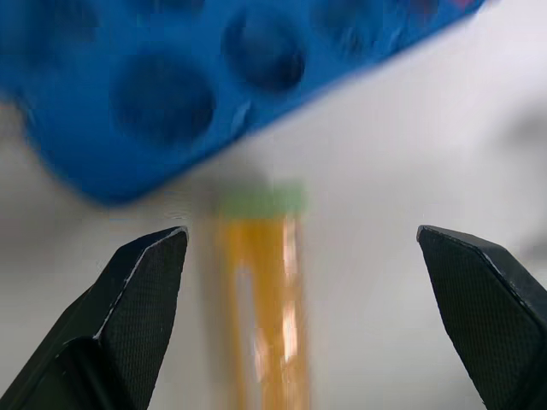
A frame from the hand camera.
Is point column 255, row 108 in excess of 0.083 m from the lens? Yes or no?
Yes
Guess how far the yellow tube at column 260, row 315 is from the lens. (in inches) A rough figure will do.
The depth is 5 in.
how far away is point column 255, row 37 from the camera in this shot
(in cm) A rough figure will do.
It's about 11 cm away.
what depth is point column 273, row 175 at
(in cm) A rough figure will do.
Roughly 15 cm from the viewpoint.
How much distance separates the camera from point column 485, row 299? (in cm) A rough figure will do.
The camera is 7 cm from point column 485, row 299.
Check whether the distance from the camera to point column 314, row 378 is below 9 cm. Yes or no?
No
